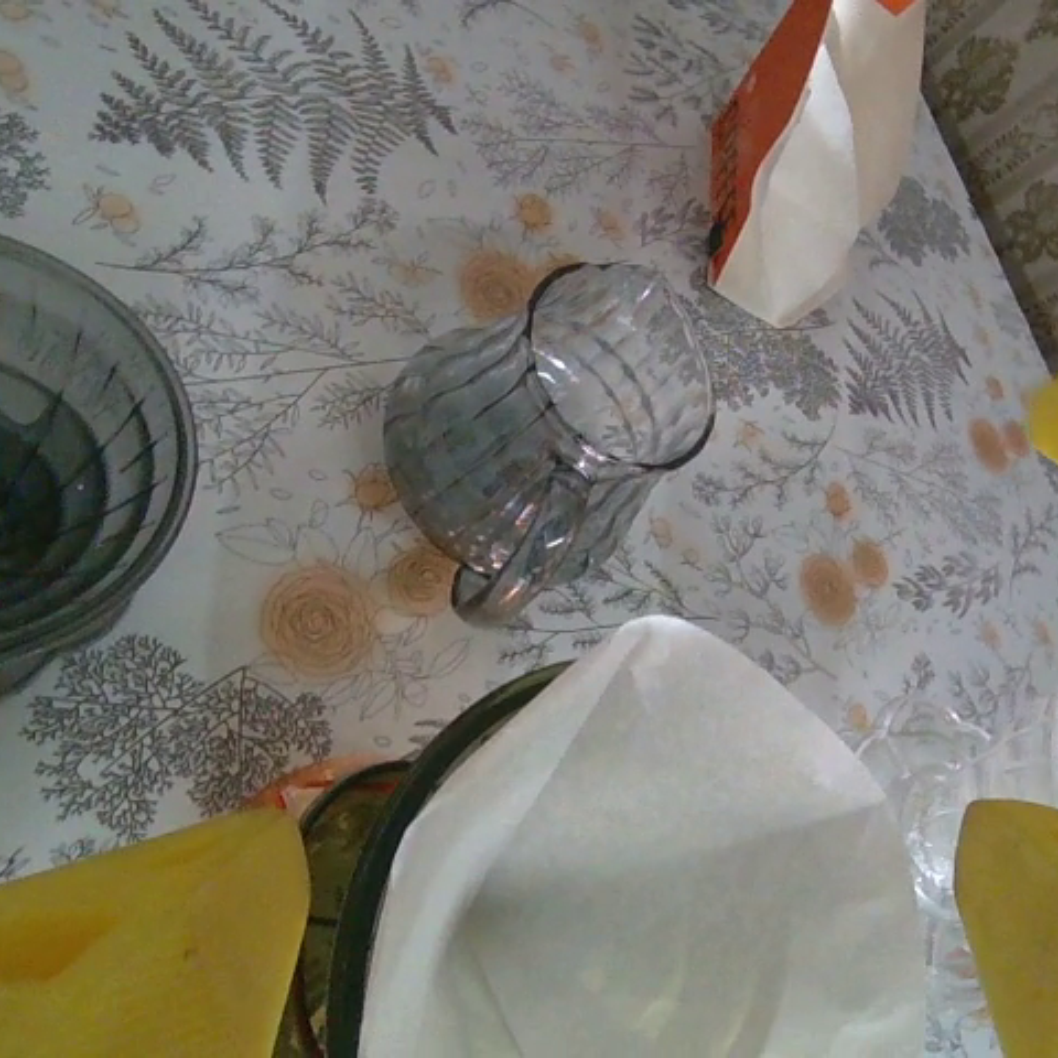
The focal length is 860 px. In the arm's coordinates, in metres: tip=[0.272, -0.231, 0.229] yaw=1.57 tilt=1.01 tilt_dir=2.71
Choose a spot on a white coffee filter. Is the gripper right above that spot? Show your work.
White coffee filter: at (651, 862)
Going straight down, the gripper lands at: (477, 863)
Error right in the image ~ 0.056 m
Error up in the image ~ 0.004 m
Image right, in the arm's axes = (cos(yaw), sin(yaw)) = (cos(1.57), sin(1.57)) = (0.001, 1.000)
Image up, in the arm's axes = (-sin(yaw), cos(yaw)) = (-1.000, 0.001)
Move = error right * image right + error up * image up = 0.056 * (0.001, 1.000) + 0.004 * (-1.000, 0.001) = (-0.004, 0.056) m
Goal = tip + move = (0.272, -0.231) + (-0.004, 0.056) = (0.268, -0.175) m
Length of the move = sqrt((-0.004)**2 + 0.056**2) = 0.056 m
Lined up (within 0.02 m)? 0.056 >= 0.02, so no
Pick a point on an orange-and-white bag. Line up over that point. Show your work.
Orange-and-white bag: at (805, 155)
Going straight down, the gripper lands at: (477, 863)
Error right in the image ~ 0.193 m
Error up in the image ~ 0.333 m
Image right, in the arm's axes = (cos(yaw), sin(yaw)) = (cos(1.57), sin(1.57)) = (0.001, 1.000)
Image up, in the arm's axes = (-sin(yaw), cos(yaw)) = (-1.000, 0.001)
Move = error right * image right + error up * image up = 0.193 * (0.001, 1.000) + 0.333 * (-1.000, 0.001) = (-0.333, 0.193) m
Goal = tip + move = (0.272, -0.231) + (-0.333, 0.193) = (-0.061, -0.038) m
Length of the move = sqrt((-0.333)**2 + 0.193**2) = 0.385 m
Lined up already (within 0.02 m)? 0.385 >= 0.02, so no
